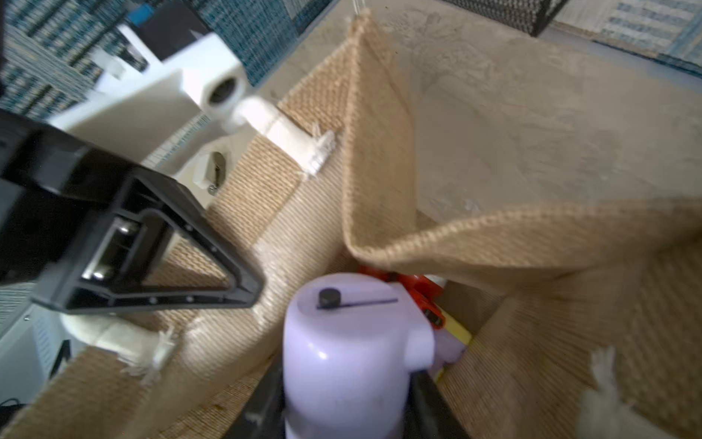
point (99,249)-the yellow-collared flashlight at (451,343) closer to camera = point (99,249)
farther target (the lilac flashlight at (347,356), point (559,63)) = point (559,63)
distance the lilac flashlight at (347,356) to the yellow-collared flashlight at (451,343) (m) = 0.172
